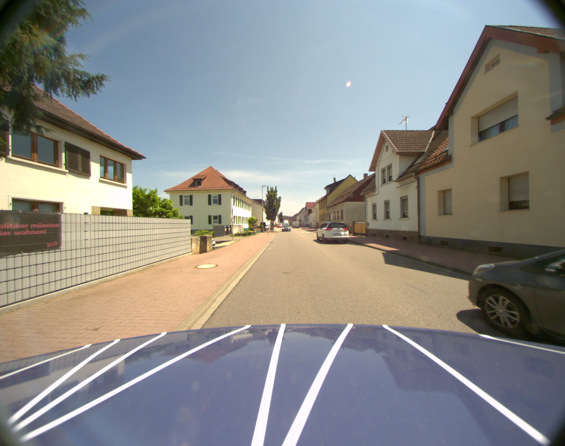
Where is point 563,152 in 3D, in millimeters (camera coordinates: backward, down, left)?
(-5893, -2153, -8317)

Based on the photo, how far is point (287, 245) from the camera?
47.8 ft

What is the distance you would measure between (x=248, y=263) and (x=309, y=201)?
7132 centimetres

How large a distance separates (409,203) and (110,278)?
15.9 m

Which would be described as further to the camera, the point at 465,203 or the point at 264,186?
the point at 264,186

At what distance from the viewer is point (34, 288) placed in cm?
378

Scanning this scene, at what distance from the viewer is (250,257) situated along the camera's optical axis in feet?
32.2

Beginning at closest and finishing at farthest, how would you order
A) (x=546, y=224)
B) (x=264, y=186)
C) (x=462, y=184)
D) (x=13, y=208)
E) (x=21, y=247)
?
(x=21, y=247), (x=546, y=224), (x=13, y=208), (x=462, y=184), (x=264, y=186)

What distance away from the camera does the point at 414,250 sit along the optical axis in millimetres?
10791

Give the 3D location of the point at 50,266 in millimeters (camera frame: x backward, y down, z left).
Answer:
(-4043, 840, 4740)

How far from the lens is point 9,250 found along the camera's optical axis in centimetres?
342

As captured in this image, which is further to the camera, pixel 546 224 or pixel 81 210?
pixel 81 210

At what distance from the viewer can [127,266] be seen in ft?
19.5

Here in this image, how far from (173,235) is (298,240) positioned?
469 inches

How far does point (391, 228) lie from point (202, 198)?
2975 cm

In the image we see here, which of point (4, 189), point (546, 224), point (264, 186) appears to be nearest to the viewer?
point (546, 224)

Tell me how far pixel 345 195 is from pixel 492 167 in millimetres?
22922

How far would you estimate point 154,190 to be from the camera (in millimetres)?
17041

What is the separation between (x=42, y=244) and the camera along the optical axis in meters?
3.89

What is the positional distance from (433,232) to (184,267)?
12.8m

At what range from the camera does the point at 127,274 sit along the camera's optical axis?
5.98m

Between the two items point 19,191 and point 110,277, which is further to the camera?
point 19,191

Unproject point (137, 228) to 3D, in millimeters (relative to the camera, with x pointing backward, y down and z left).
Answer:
(-6388, 99, 4709)
